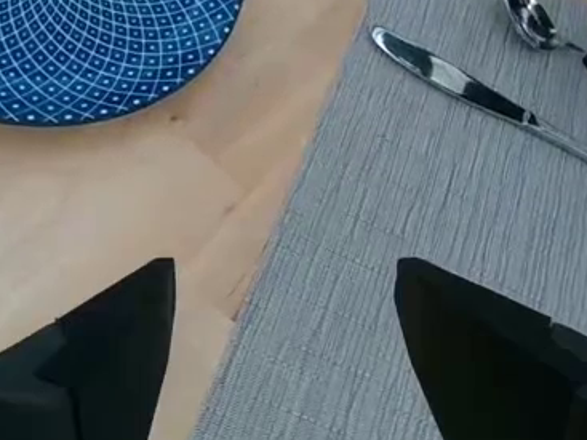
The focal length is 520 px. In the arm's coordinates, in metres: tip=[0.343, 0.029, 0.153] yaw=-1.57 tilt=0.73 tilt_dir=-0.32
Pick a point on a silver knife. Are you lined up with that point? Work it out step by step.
Silver knife: pixel (511, 109)
Spot straight below the gripper: (174, 333)
Offset right in the image ≈ 0.217 m
Offset up in the image ≈ 0.148 m
Image right, in the arm's axes = (cos(yaw), sin(yaw)) = (cos(-1.57), sin(-1.57)) = (0.001, -1.000)
Image up, in the arm's axes = (-sin(yaw), cos(yaw)) = (1.000, 0.001)
Move = offset right × image right + offset up × image up = 0.217 × (0.001, -1.000) + 0.148 × (1.000, 0.001) = (0.148, -0.217) m
Target = tip + move = (0.343, 0.029) + (0.148, -0.217) = (0.491, -0.188) m
Distance to move = √(0.148² + (-0.217)²) = 0.263 m
Lined up (within 0.02 m)? 0.263 ≥ 0.02, so no
